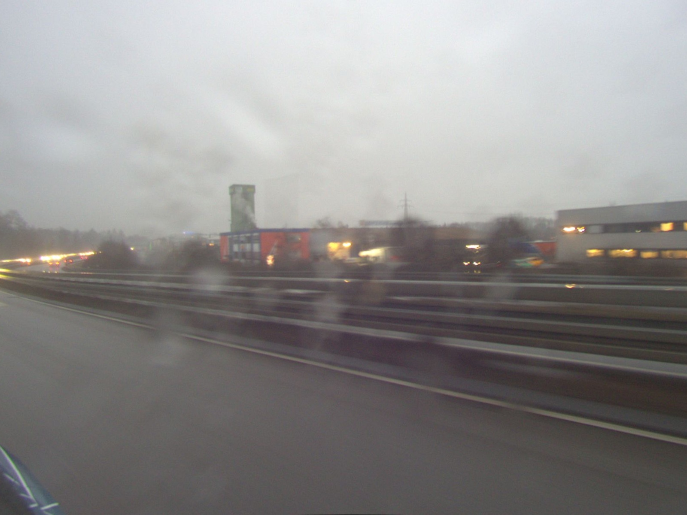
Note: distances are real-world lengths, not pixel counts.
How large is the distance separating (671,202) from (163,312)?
6861 centimetres

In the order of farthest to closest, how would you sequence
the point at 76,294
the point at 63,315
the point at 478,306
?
1. the point at 76,294
2. the point at 63,315
3. the point at 478,306

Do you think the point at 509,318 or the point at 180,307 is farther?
the point at 180,307

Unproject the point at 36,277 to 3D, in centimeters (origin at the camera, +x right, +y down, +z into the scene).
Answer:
(-1712, 109, 2438)

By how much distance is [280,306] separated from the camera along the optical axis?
8320 mm

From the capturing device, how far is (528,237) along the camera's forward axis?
145 ft

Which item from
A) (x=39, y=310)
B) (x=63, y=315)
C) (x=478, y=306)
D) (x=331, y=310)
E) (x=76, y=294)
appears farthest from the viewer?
(x=76, y=294)

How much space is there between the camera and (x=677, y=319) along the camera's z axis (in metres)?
4.71

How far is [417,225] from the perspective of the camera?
50.7 metres

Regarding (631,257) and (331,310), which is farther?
(631,257)

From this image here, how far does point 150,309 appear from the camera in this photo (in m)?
14.1

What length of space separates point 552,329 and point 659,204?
69.1m

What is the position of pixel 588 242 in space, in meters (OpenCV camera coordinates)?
(39.40, -2.33, 67.95)

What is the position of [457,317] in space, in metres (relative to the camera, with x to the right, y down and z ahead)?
(1.57, 0.80, 5.80)

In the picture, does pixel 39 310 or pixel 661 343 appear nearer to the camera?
pixel 661 343

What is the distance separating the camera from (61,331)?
33.3 feet

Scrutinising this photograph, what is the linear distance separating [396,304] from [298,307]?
1.81 metres

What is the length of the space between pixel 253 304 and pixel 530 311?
5.40 metres

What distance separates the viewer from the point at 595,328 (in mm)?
4689

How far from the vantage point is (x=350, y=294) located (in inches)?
301

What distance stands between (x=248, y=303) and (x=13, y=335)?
520cm

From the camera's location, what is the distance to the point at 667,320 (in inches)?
188

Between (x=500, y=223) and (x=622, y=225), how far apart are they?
32323 millimetres
